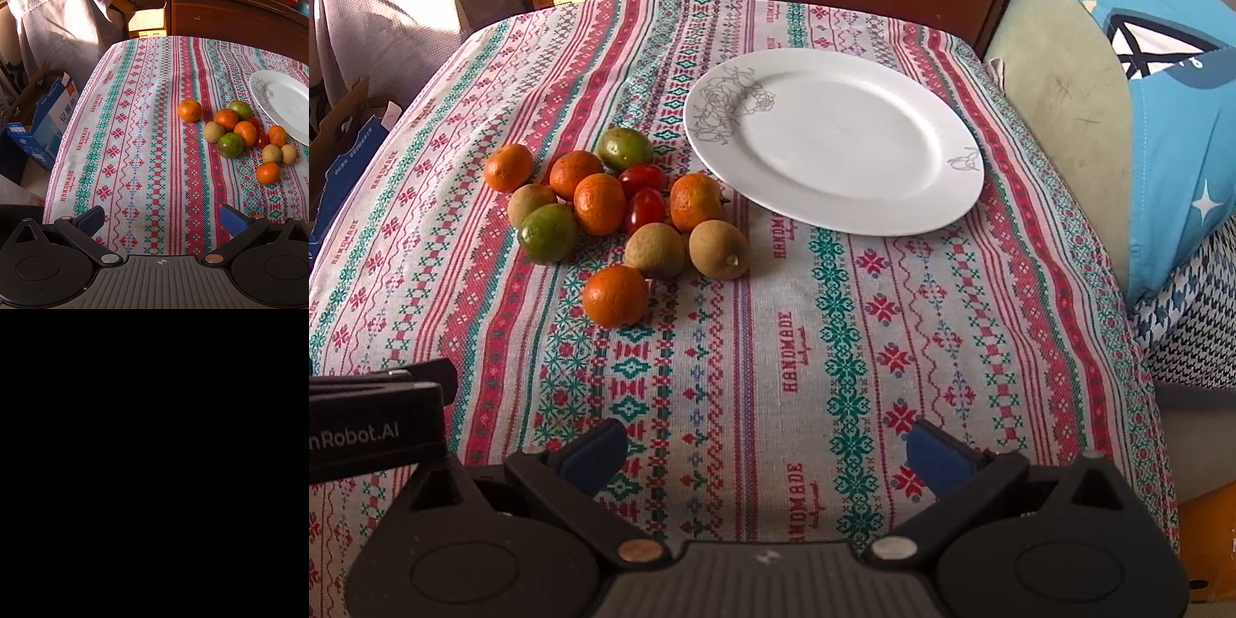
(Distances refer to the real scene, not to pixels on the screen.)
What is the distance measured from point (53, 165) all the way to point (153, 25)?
555 mm

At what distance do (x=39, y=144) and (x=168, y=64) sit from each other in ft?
1.26

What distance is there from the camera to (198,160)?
20.6 centimetres

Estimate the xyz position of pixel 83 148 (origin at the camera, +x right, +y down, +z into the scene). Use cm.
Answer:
(-9.4, -0.9, 22.4)

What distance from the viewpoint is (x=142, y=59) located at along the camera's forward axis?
0.34 meters

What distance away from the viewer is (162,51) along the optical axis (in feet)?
1.16

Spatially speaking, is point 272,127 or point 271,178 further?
point 272,127

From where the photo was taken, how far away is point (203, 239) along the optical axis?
0.513 ft

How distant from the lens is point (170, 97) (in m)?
0.27

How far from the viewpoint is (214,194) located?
180 mm

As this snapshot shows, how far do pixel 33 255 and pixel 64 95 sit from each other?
20.85 inches

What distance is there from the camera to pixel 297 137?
0.20 m

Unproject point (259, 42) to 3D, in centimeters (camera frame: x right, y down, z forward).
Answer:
(26.8, -30.1, 33.5)

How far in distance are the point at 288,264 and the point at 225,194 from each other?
13.8 cm

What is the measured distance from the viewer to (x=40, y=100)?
0.37 m

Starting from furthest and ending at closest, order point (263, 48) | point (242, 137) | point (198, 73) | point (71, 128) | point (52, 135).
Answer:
point (52, 135)
point (263, 48)
point (198, 73)
point (71, 128)
point (242, 137)

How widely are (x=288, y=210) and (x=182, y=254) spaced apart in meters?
0.14

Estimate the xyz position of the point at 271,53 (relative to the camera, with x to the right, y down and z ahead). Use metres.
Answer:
(0.305, -0.277, 0.339)

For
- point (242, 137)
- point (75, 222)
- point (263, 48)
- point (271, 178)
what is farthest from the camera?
point (263, 48)

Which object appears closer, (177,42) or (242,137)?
(242,137)

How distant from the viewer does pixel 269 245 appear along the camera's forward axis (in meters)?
0.06

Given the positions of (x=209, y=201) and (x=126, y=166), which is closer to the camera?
(x=209, y=201)

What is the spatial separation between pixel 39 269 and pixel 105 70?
0.35 metres
